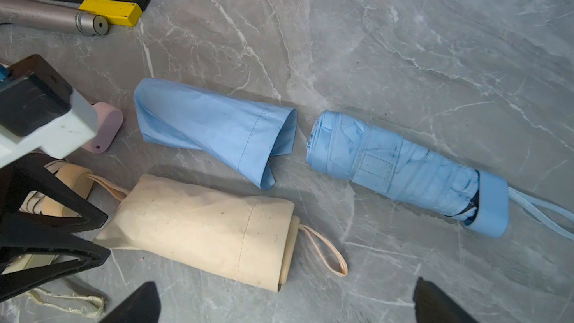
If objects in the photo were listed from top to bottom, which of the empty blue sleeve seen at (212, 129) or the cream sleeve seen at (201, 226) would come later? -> The cream sleeve.
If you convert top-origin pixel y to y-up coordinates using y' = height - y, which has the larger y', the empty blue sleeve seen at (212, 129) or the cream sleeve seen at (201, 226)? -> The empty blue sleeve.
